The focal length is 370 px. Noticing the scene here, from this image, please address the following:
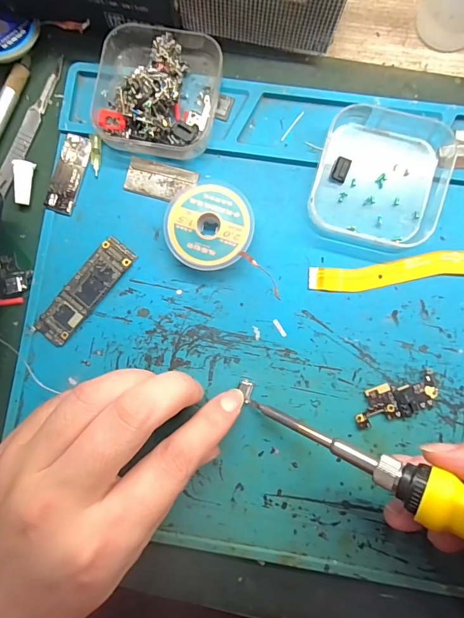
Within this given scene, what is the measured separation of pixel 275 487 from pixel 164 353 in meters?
0.09

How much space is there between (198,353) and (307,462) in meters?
0.08

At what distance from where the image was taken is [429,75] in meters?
0.21

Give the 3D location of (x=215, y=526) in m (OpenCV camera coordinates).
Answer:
(-0.009, 0.112, 0.191)

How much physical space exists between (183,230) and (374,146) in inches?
4.33

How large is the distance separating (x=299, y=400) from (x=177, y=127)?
0.16m

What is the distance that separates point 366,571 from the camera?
190 millimetres

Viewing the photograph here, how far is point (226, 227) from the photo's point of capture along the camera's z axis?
18.8 cm

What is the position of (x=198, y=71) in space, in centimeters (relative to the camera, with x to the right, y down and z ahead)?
(-1.8, -13.0, 19.8)

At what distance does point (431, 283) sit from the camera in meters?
0.20

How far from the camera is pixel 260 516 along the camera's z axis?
0.19 meters

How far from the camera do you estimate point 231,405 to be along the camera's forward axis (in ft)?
0.61

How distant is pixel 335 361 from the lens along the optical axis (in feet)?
0.65

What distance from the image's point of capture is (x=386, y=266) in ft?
0.65

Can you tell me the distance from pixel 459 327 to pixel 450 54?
0.15m

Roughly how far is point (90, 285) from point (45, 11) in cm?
15.1

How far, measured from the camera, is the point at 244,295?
0.651ft

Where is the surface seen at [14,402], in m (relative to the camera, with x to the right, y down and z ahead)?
(-0.117, 0.050, 0.194)
